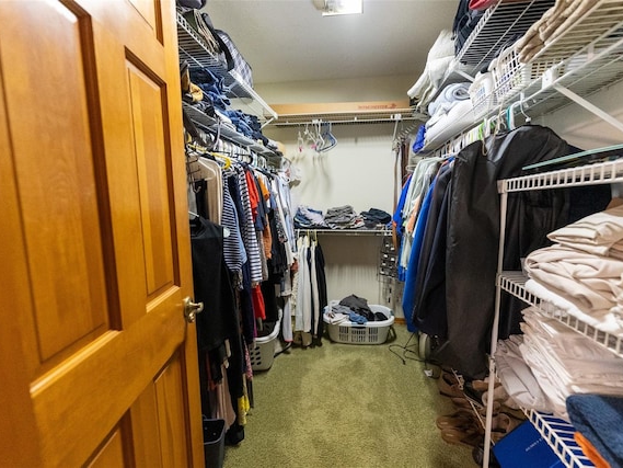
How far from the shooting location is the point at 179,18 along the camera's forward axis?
1.18m

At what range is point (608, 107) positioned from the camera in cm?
96

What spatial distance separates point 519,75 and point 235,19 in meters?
1.70

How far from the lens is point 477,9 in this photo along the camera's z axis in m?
1.07

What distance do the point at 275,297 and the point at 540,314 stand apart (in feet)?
5.08

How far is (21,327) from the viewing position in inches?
15.2

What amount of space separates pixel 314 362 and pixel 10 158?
215cm

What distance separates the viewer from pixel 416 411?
5.37 ft

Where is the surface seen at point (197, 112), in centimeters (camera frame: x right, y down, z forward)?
(-55, -59, 137)

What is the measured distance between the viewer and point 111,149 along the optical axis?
57cm

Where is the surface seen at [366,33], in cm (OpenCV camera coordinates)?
(39, -140, 195)

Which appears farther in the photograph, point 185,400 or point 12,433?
point 185,400

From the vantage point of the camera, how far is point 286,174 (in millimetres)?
2573

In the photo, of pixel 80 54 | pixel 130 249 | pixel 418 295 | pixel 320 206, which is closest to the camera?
pixel 80 54

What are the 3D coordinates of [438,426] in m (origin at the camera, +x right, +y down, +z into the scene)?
(0.70, 1.05, 1.51)

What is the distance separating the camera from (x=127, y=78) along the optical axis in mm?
631

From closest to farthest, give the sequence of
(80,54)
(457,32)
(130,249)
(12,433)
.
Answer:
(12,433) < (80,54) < (130,249) < (457,32)

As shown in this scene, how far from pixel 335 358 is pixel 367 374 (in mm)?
300

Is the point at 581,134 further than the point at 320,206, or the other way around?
the point at 320,206

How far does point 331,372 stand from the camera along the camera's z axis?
2047 millimetres

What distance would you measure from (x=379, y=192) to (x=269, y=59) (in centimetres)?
150

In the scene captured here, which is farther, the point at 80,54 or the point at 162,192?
the point at 162,192

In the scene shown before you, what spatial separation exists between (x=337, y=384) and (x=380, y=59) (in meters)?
2.52
